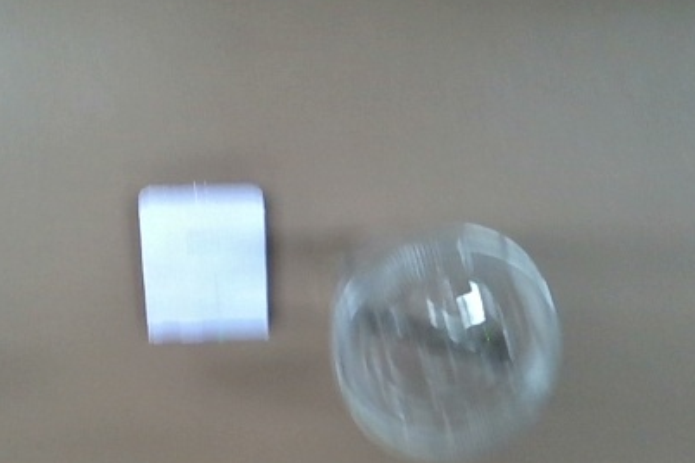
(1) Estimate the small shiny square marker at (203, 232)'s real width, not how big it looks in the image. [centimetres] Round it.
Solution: 8
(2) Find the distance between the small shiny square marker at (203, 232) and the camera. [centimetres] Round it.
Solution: 41
